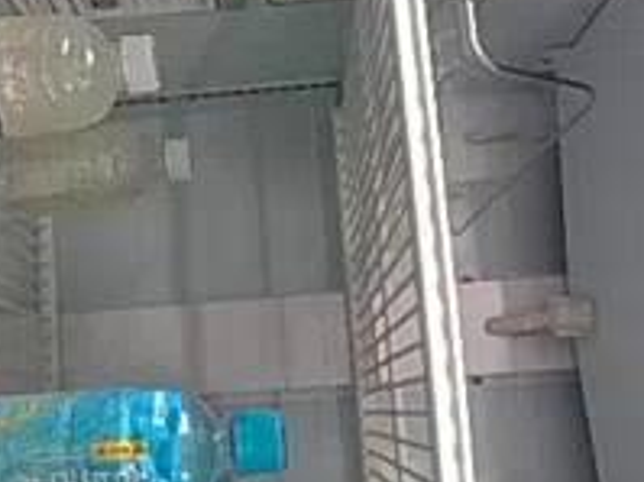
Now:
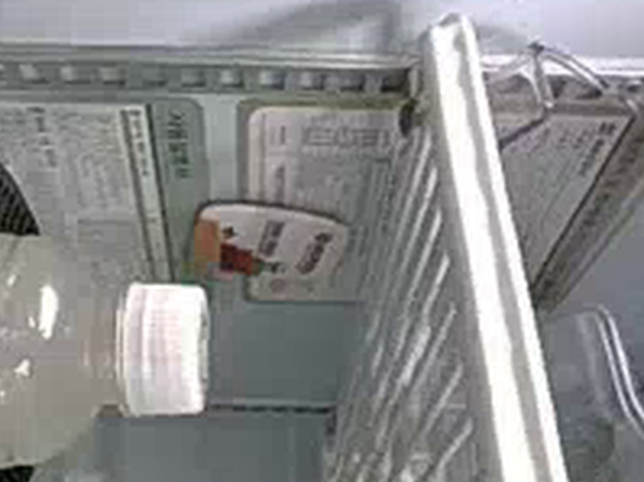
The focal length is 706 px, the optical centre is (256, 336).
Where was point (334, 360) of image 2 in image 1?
[338, 43]
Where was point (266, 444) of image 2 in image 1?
[292, 117]
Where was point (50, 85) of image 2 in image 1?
out of view
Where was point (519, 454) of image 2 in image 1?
[409, 75]
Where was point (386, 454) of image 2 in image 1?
[370, 102]
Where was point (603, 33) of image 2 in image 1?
out of view
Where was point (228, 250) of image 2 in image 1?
out of view
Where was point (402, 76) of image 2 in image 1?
out of view
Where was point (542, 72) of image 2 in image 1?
out of view
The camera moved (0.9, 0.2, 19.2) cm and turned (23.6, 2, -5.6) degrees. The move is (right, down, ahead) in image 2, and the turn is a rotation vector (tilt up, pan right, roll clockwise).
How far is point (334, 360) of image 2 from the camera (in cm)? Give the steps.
Same point in image 1: (338, 43)
Lens distortion: small
Without the rotation = (338, 43) rotated by (-23.6, -2, 5.6) degrees = (320, 356)
Shift in x = 320 - 334 = -14 px
Pixels from centre = 320 - 256 = 64 px
Depth = (focal length * move right - pixels from centre * move ahead) / shift = (706 * 0.9 - 64 * 19.2) / (-14) = (635.4 - 1228.8) / (-14) = -593.4 / (-14) = 42.4 cm
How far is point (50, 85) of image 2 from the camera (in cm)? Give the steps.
Same point in image 1: out of view, so can't triangulate
Depth by eye ≈ 25.3 cm
